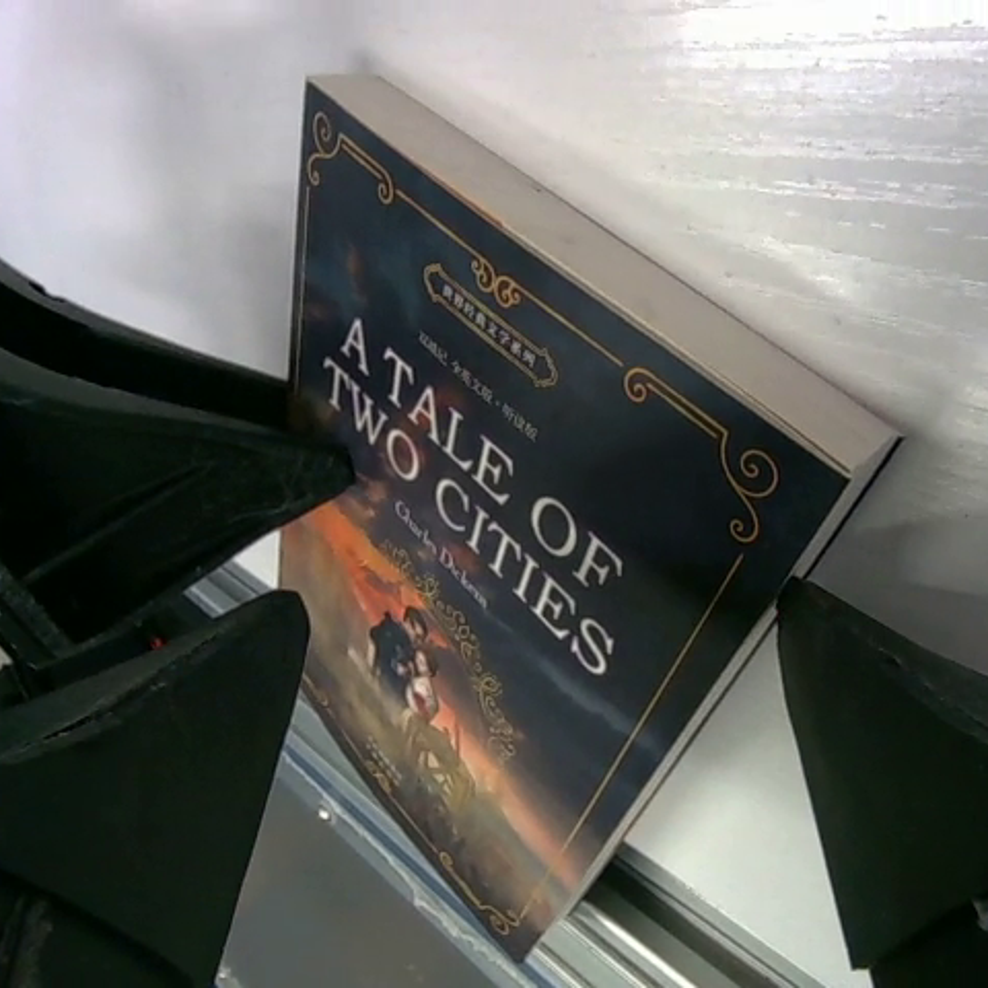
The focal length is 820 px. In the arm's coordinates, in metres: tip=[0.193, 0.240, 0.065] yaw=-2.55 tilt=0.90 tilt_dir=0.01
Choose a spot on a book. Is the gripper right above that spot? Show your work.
Book: pixel (600, 472)
Where the gripper would land: (601, 572)
Gap right in the image ≈ 0.000 m
Gap up in the image ≈ 0.021 m
Image right, in the arm's axes = (cos(yaw), sin(yaw)) = (cos(-2.55), sin(-2.55)) = (-0.830, -0.558)
Image up, in the arm's axes = (-sin(yaw), cos(yaw)) = (0.558, -0.830)
Move = gap right × image right + gap up × image up = 0.000 × (-0.830, -0.558) + 0.021 × (0.558, -0.830) = (0.012, -0.017) m
New position = tip + move = (0.193, 0.240) + (0.012, -0.017) = (0.205, 0.223) m
Distance to move = √(0.012² + (-0.017)²) = 0.021 m
Lined up (within 0.02 m)? 0.021 ≥ 0.02, so no
